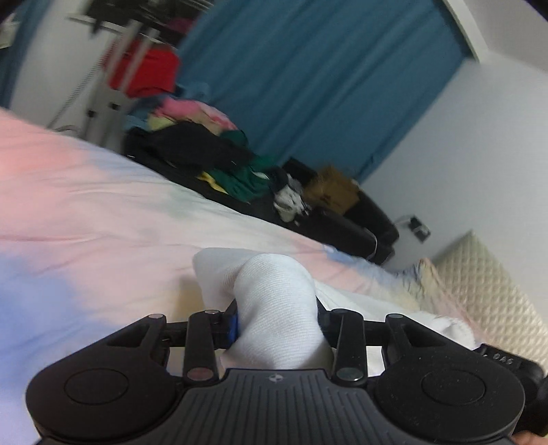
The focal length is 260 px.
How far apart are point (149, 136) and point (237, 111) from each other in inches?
27.68

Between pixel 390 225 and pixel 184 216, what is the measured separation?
1.43 metres

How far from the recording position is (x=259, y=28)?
3.714 feet

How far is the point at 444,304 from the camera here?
0.96m

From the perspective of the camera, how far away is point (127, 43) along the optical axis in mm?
665

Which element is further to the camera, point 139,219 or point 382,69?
point 382,69

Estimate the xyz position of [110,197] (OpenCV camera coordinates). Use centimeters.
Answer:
(-32.8, -8.0, 42.7)

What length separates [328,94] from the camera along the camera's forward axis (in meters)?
1.54

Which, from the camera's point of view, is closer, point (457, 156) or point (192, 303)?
point (192, 303)

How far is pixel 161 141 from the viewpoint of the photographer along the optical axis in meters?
0.97

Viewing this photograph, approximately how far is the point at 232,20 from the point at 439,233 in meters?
1.83

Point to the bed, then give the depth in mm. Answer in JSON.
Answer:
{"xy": [102, 212], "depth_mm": 391}

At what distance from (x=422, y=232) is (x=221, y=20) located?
5.995ft

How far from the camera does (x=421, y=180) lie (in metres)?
1.64

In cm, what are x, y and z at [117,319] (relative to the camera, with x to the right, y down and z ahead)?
(-22.0, 11.4, 29.3)

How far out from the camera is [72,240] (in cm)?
31.3

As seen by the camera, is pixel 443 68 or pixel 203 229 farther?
pixel 443 68

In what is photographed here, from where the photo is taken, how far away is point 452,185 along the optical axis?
1421 mm
